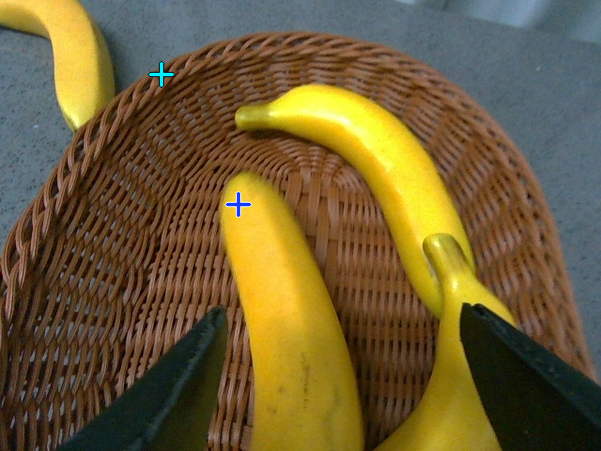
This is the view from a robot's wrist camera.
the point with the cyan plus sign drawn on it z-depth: 9 inches
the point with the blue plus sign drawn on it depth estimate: 7 inches
